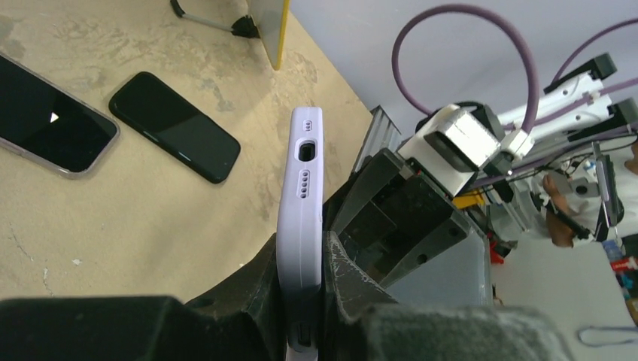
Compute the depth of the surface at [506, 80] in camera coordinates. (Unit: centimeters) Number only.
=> 67.7
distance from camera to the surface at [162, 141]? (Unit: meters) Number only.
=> 0.367
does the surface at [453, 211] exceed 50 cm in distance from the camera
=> no
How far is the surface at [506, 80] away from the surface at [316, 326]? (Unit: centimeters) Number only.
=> 74.3
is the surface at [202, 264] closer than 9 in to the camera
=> no
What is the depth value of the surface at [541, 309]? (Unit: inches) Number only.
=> 101.1
